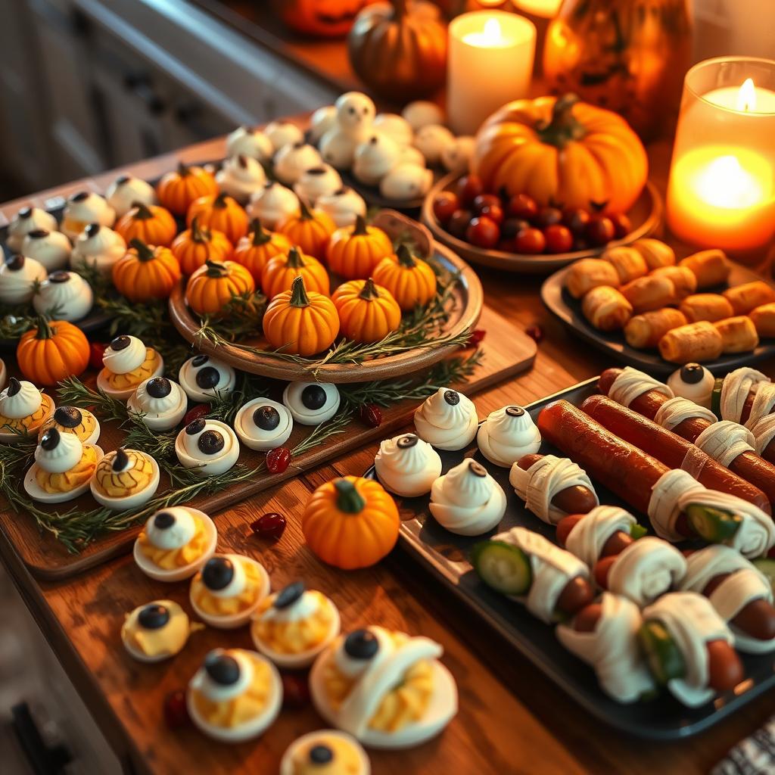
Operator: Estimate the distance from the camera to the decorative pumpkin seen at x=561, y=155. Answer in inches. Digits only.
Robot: 46.5
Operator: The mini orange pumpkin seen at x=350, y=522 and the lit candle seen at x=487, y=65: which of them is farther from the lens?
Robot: lit candle
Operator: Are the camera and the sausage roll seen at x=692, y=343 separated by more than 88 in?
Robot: no
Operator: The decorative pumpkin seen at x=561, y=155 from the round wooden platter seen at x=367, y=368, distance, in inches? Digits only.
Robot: 11.8
